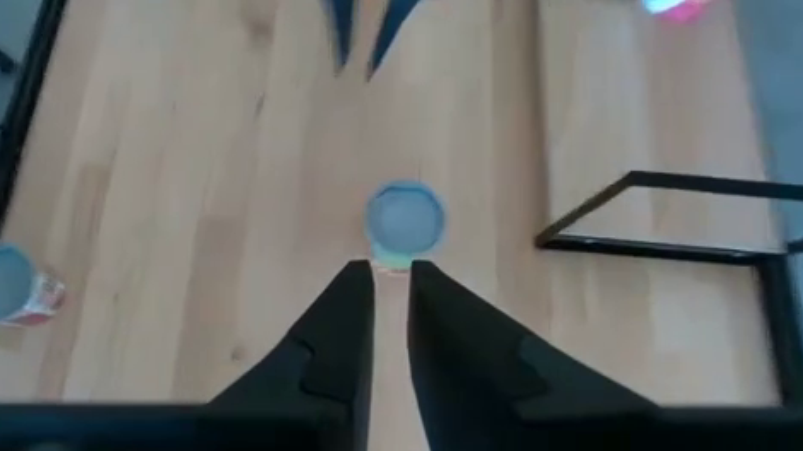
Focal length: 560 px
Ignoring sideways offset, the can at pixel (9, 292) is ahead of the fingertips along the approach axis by 29.7 centimetres.
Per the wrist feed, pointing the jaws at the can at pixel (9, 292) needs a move down.
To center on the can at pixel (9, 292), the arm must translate left.
